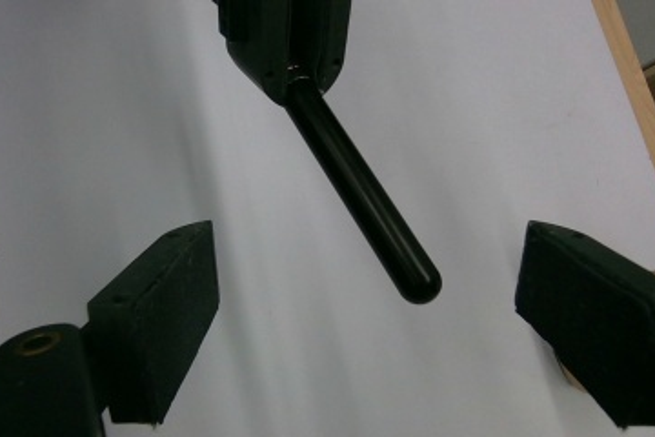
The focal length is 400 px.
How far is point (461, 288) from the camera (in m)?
0.249
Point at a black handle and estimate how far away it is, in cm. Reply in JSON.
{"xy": [406, 261], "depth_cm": 10.5}
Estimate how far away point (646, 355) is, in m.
0.062
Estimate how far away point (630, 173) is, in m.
0.355
